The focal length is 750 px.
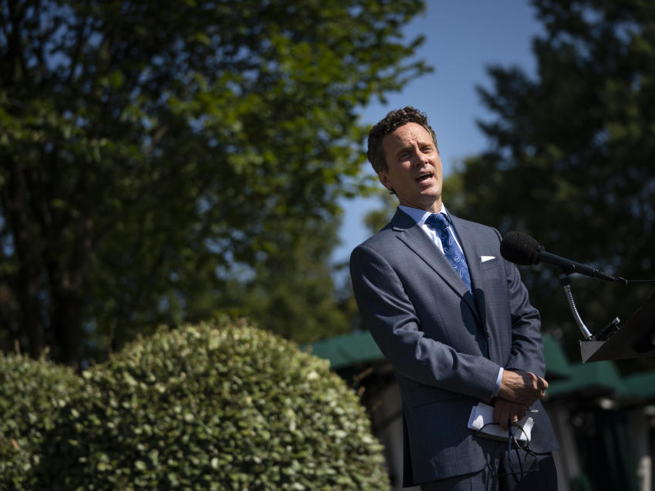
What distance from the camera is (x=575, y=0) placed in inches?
1026

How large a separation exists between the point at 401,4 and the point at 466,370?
9723mm

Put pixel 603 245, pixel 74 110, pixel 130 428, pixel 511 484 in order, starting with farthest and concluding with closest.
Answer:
1. pixel 603 245
2. pixel 74 110
3. pixel 130 428
4. pixel 511 484

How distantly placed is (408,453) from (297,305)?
29.9 metres

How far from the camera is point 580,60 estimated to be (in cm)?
2548

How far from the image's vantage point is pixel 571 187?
22636 mm

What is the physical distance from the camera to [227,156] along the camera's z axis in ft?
33.6

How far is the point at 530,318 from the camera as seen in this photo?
10.9 feet

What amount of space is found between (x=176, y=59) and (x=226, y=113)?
7.20ft

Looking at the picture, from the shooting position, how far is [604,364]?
14301 millimetres

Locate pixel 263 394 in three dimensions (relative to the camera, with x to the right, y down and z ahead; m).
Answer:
(-0.49, 1.14, 5.78)

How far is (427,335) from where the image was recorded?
3.09 meters

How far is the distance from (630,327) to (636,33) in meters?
23.0

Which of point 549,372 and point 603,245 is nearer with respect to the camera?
point 549,372

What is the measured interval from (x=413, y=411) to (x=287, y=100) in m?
7.84

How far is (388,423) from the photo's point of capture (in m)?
10.5

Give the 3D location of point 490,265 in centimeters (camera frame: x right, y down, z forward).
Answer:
(71, 9, 329)

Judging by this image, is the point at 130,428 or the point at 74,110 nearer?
the point at 130,428

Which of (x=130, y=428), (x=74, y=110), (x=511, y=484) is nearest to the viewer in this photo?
(x=511, y=484)

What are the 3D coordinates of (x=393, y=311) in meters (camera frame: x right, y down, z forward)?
(0.27, 0.27, 3.06)

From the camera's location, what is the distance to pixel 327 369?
6302mm

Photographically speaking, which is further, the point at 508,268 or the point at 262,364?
the point at 262,364

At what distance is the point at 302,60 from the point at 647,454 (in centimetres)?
1645
